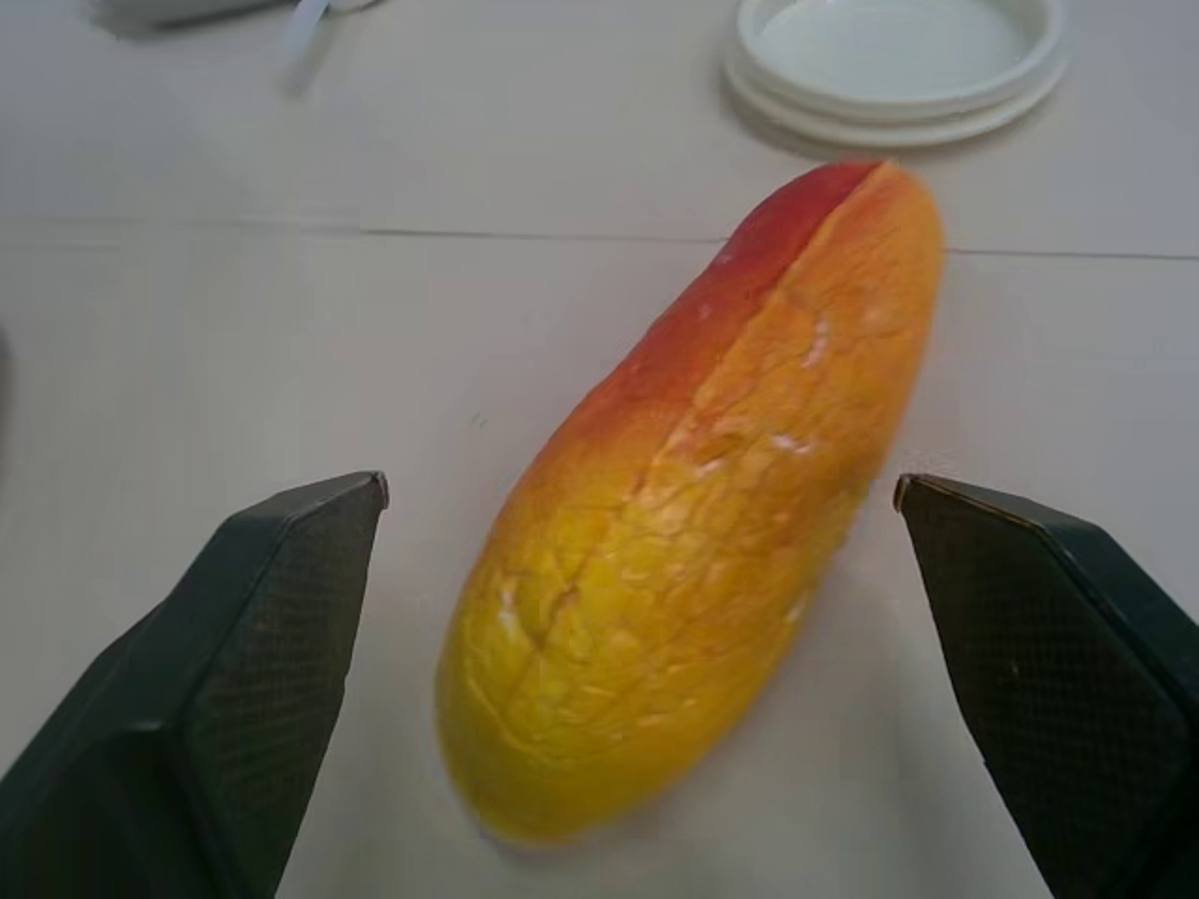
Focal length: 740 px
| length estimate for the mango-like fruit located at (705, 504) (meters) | 0.12 |
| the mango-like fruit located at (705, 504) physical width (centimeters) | 4 |
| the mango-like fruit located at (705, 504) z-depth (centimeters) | 9 |
